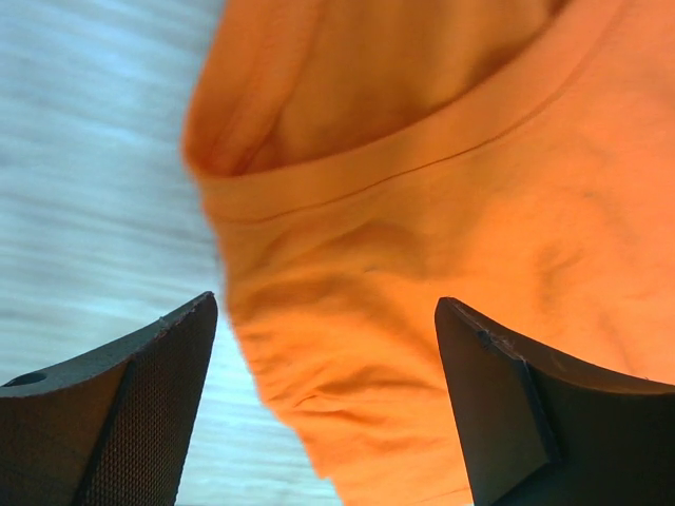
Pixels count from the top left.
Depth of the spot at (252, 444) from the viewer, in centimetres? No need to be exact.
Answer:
about 23 cm
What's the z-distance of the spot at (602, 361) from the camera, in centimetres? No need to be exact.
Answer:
about 21 cm
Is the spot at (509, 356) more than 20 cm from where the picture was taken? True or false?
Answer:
false
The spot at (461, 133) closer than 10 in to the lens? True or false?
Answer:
true
